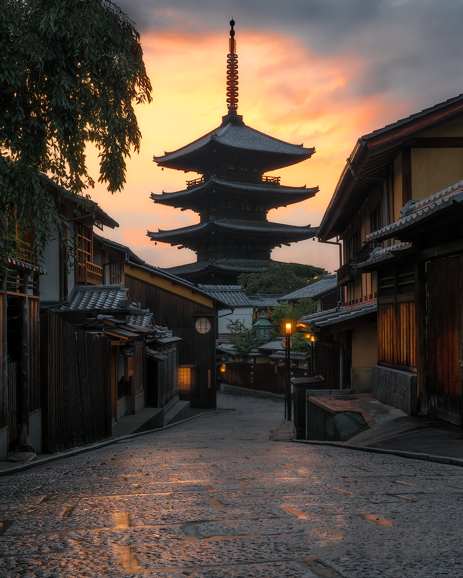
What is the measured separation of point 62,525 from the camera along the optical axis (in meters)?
3.92

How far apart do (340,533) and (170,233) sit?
51.0 meters

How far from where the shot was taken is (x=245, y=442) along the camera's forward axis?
1127 cm

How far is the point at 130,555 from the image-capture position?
3186 millimetres

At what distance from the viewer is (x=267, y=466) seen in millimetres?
6723

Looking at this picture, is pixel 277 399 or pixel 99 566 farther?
pixel 277 399

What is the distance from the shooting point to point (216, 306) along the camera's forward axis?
30516 mm

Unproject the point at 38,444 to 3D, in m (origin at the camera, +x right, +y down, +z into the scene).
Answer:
(-3.31, 2.66, 8.87)

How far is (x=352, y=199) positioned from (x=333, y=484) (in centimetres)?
1248

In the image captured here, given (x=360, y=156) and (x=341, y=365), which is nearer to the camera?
(x=360, y=156)

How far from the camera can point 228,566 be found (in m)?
2.95

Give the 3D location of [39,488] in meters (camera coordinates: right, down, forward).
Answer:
(-2.09, 2.17, 5.64)

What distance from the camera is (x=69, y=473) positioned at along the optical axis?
263 inches

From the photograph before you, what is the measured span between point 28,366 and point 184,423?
1397 centimetres

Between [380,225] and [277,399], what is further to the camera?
[277,399]

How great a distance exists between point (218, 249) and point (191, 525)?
161 ft

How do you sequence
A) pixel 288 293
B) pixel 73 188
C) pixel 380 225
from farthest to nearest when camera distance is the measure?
pixel 288 293, pixel 380 225, pixel 73 188

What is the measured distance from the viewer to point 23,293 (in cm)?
864

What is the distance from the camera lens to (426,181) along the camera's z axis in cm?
1202

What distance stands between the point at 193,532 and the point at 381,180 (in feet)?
37.4

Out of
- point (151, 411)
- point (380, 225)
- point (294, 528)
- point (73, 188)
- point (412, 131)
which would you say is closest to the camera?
point (294, 528)

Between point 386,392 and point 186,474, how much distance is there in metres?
6.49

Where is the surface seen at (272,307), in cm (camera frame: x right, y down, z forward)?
(372, 170, 4719)
